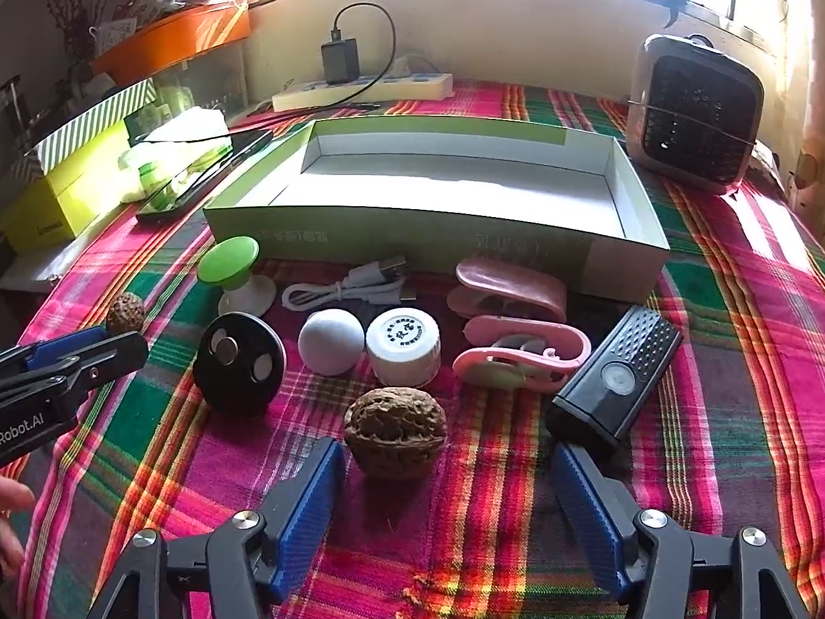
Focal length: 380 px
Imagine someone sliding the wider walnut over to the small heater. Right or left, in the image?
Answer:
Right
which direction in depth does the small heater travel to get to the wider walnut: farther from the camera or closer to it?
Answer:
Closer
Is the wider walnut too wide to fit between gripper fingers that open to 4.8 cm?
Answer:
No
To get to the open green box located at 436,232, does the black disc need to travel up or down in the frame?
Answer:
Up
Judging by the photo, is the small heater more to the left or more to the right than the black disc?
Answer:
Right
